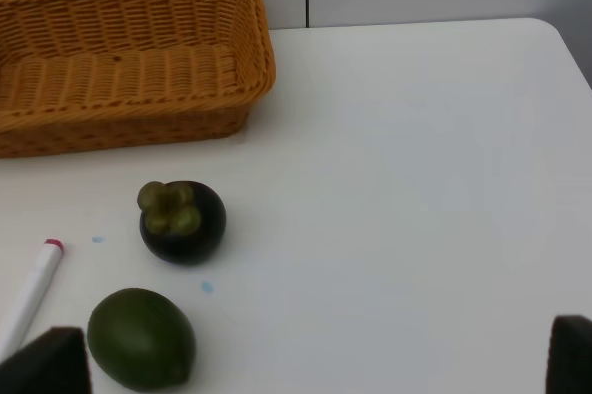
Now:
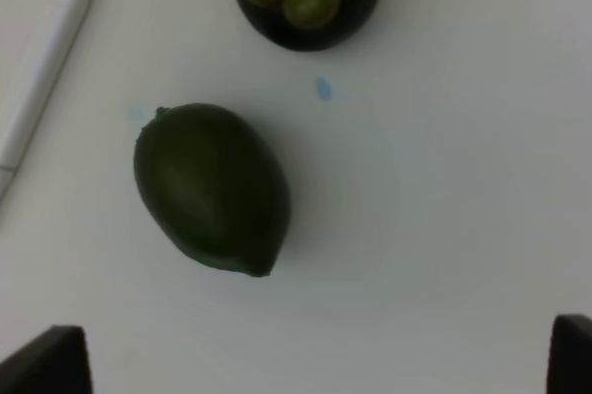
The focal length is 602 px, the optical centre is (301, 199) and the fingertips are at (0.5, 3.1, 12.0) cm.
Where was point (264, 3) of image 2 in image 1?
[159, 230]
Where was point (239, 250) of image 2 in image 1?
[167, 366]
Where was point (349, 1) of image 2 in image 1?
[206, 218]
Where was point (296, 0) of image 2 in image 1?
[177, 219]
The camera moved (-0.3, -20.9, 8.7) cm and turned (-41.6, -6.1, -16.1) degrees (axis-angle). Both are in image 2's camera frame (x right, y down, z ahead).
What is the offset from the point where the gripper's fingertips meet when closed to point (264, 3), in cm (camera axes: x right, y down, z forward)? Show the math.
Match in image 1: (159, 230)
Lens distortion: small
With the camera's turn undone = (159, 230) rotated by (41.6, 6.1, 16.1) degrees = (267, -320)
Parallax in y = -320 − 3 = -323 px
Pixels from centre = -320 − 199 = -519 px
Depth = (focal length × move down − pixels from centre × move ahead) ÷ parallax = (602 × (-20.9) − (-519) × 8.7) ÷ (-323) = (-12581.8 − (-4515.3)) ÷ (-323) = -8066.5 ÷ (-323) = 25.0 cm
Right of the camera = (x − centre x) × depth ÷ focal length = (264 − 301) × 25.0 ÷ 602 = -1.5 cm
Down from the camera = (y − centre y) × depth ÷ focal length = (3 − 199) × 25.0 ÷ 602 = -8.1 cm
Offset = (right, down, depth) − fingertips = (-1.5, -8.1, 25.0) − (0.5, 3.1, 12.0) = (-2.0, -11.2, 13.0) cm
If I closed now, would that point be between the fingertips? no
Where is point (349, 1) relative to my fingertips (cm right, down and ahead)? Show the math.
Match in image 1: (206, 218)
Lens distortion: small
With the camera's turn undone = (206, 218) rotated by (41.6, 6.1, 16.1) degrees = (328, -322)
Parallax in y = -322 − 1 = -323 px
Pixels from centre = -322 − 199 = -521 px
Depth = (focal length × move down − pixels from centre × move ahead) ÷ parallax = (602 × (-20.9) − (-521) × 8.7) ÷ (-323) = (-12581.8 − (-4532.7)) ÷ (-323) = -8049.1 ÷ (-323) = 24.9 cm
Right of the camera = (x − centre x) × depth ÷ focal length = (349 − 301) × 24.9 ÷ 602 = 2.0 cm
Down from the camera = (y − centre y) × depth ÷ focal length = (1 − 199) × 24.9 ÷ 602 = -8.2 cm
Offset = (right, down, depth) − fingertips = (2.0, -8.2, 24.9) − (0.5, 3.1, 12.0) = (1.5, -11.3, 12.9) cm
If I closed now, would that point be between the fingertips? no
